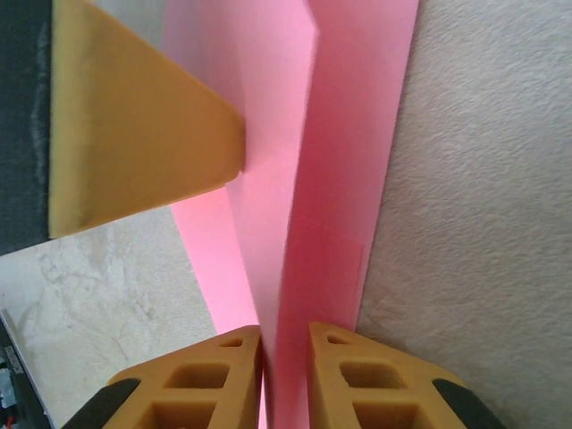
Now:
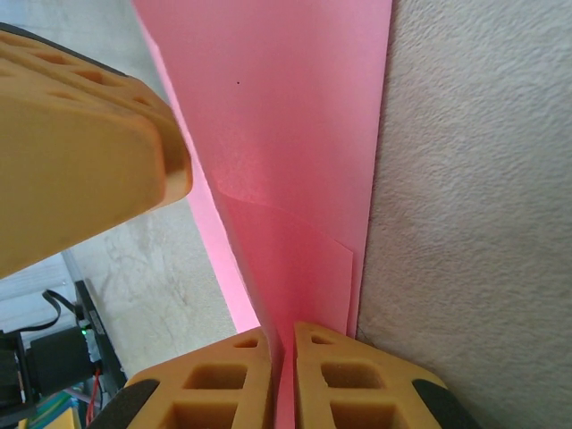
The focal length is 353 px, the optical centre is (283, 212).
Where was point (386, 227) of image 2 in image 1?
[398, 210]
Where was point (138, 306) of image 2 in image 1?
[82, 330]
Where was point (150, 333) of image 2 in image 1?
[95, 360]
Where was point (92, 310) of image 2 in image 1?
[8, 346]
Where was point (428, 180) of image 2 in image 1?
[441, 164]
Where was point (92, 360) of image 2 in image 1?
[4, 406]
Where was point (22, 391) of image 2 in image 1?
out of view
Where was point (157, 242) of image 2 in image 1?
[118, 254]
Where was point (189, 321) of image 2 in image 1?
[153, 337]
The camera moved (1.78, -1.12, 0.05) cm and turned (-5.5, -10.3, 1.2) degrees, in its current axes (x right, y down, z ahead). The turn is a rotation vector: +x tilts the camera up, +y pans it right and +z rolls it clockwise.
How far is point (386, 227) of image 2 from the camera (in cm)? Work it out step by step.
Match in image 1: (398, 210)
Lens distortion: small
With the camera's turn undone = (398, 210) rotated by (5.5, 10.3, -1.2) degrees = (474, 171)
Disparity in x = 474 - 386 = 88 px
Pixels from centre = 474 - 283 = 191 px
Depth = (focal length * move right - pixels from centre * move ahead) / disparity = (353 * 1.78 - 191 * 0.05) / 88 = (628.34 - 9.55) / 88 = 618.79 / 88 = 7.0 cm
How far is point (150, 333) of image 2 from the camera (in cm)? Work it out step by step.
Match in image 1: (95, 360)
Lens distortion: small
With the camera's turn undone = (95, 360) rotated by (5.5, 10.3, -1.2) degrees = (177, 315)
Disparity in x = 177 - 150 = 27 px
Pixels from centre = 177 - 283 = -106 px
Depth = (focal length * move right - pixels from centre * move ahead) / disparity = (353 * 1.78 - (-106) * 0.05) / 27 = (628.34 - (-5.3)) / 27 = 633.64 / 27 = 23.5 cm
